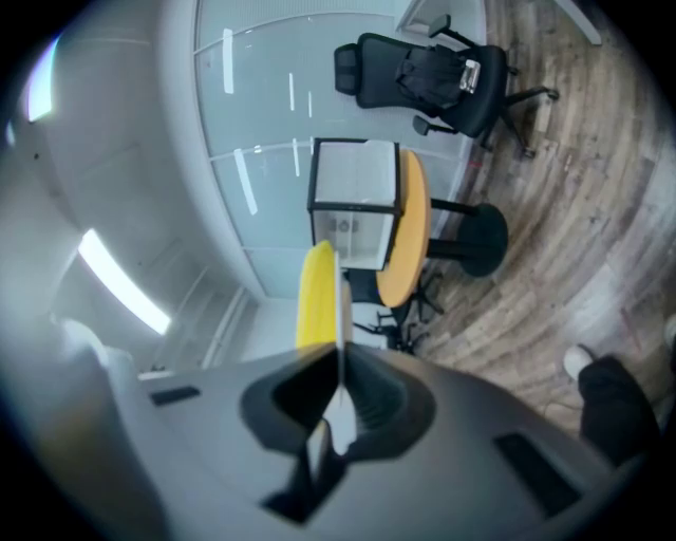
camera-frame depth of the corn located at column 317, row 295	0.5 ft
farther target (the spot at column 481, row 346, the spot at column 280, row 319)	the spot at column 280, row 319
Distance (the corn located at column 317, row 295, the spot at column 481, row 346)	4.6 ft
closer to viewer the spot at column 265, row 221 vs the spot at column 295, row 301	the spot at column 265, row 221
